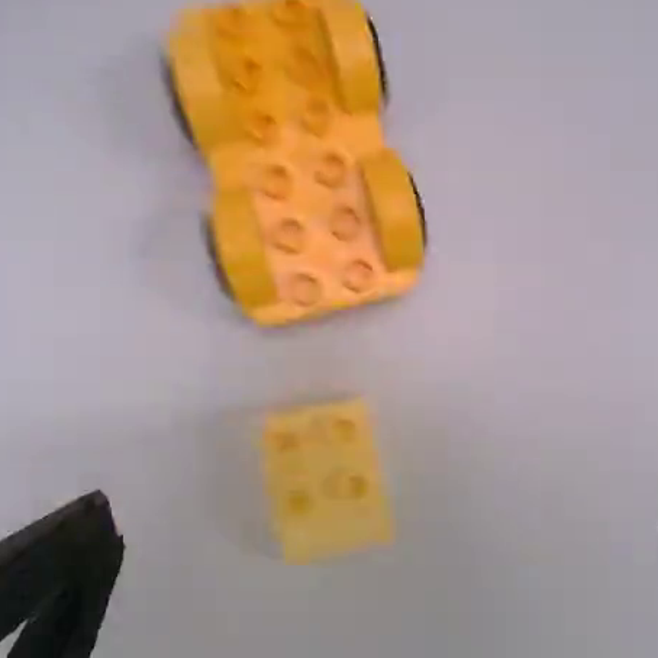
Compared with the jaws, the studded yellow block seen at <325, 484> is off to the left.
Ignoring sideways offset, the studded yellow block seen at <325, 484> is ahead of the fingertips along the gripper's pointing direction by 5.3 cm.
